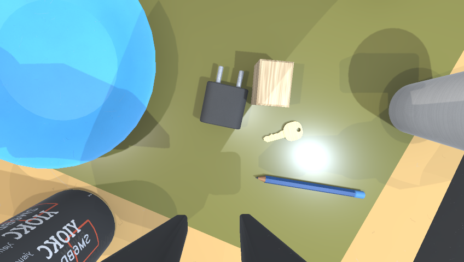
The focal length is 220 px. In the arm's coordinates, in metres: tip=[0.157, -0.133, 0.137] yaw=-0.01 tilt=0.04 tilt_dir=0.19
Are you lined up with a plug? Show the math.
Plug: at (224, 102)
Where the gripper would land: (217, 168)
Error right in the image ≈ 0.008 m
Error up in the image ≈ 0.066 m
Image right, in the arm's axes = (cos(yaw), sin(yaw)) = (cos(-0.01), sin(-0.01)) = (1.000, -0.010)
Image up, in the arm's axes = (-sin(yaw), cos(yaw)) = (0.010, 1.000)
Move = error right × image right + error up × image up = 0.008 × (1.000, -0.010) + 0.066 × (0.010, 1.000) = (0.009, 0.066) m
New position = tip + move = (0.157, -0.133) + (0.009, 0.066) = (0.166, -0.067) m
Length of the move = √(0.009² + 0.066²) = 0.067 m
Lined up (within 0.02 m)? 0.067 ≥ 0.02, so no
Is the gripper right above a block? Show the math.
Block: at (272, 83)
Where the gripper would land: (217, 168)
Error right in the image ≈ 0.047 m
Error up in the image ≈ 0.080 m
Image right, in the arm's axes = (cos(yaw), sin(yaw)) = (cos(-0.01), sin(-0.01)) = (1.000, -0.010)
Image up, in the arm's axes = (-sin(yaw), cos(yaw)) = (0.010, 1.000)
Move = error right × image right + error up × image up = 0.047 × (1.000, -0.010) + 0.080 × (0.010, 1.000) = (0.048, 0.080) m
New position = tip + move = (0.157, -0.133) + (0.048, 0.080) = (0.205, -0.053) m
Length of the move = √(0.048² + 0.080²) = 0.093 m
Lined up (within 0.02 m)? 0.093 ≥ 0.02, so no
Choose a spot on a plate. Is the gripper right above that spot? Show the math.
Plate: at (71, 78)
Where the gripper would land: (217, 168)
Error right in the image ≈ -0.129 m
Error up in the image ≈ 0.089 m
Image right, in the arm's axes = (cos(yaw), sin(yaw)) = (cos(-0.01), sin(-0.01)) = (1.000, -0.010)
Image up, in the arm's axes = (-sin(yaw), cos(yaw)) = (0.010, 1.000)
Move = error right × image right + error up × image up = -0.129 × (1.000, -0.010) + 0.089 × (0.010, 1.000) = (-0.128, 0.090) m
New position = tip + move = (0.157, -0.133) + (-0.128, 0.090) = (0.029, -0.043) m
Length of the move = √((-0.128)² + 0.090²) = 0.156 m
Lined up (within 0.02 m)? 0.156 ≥ 0.02, so no
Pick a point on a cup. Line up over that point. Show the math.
Cup: at (431, 109)
Where the gripper would land: (217, 168)
Error right in the image ≈ 0.167 m
Error up in the image ≈ 0.058 m
Image right, in the arm's axes = (cos(yaw), sin(yaw)) = (cos(-0.01), sin(-0.01)) = (1.000, -0.010)
Image up, in the arm's axes = (-sin(yaw), cos(yaw)) = (0.010, 1.000)
Move = error right × image right + error up × image up = 0.167 × (1.000, -0.010) + 0.058 × (0.010, 1.000) = (0.168, 0.056) m
New position = tip + move = (0.157, -0.133) + (0.168, 0.056) = (0.325, -0.077) m
Length of the move = √(0.168² + 0.056²) = 0.177 m
Lined up before moving (within 0.02 m)? 0.177 ≥ 0.02, so no
